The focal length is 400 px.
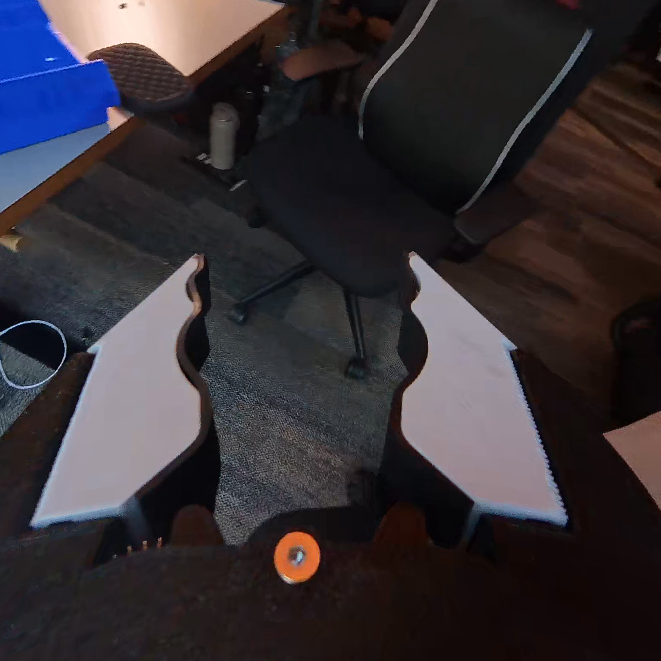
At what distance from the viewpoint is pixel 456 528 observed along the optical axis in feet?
0.23

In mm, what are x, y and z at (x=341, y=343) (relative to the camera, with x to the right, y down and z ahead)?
(27, 35, 1314)

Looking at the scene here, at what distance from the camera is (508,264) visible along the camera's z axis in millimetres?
1691

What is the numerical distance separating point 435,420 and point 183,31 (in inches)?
37.27

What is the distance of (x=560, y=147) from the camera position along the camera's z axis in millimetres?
2232

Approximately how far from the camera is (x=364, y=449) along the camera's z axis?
3.866 feet

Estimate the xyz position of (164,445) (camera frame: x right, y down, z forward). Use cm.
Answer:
(-2.9, 2.0, 7.0)

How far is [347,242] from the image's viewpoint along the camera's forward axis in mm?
916

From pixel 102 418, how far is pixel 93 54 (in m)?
0.81

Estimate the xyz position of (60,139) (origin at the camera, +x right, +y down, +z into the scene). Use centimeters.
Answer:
(-39.4, -27.9, 54.7)

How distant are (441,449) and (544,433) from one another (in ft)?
0.07

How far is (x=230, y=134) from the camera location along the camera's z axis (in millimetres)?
1374

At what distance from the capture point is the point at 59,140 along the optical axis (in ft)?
1.79

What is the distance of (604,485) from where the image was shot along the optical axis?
70 mm

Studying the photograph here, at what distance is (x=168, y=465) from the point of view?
0.221 feet
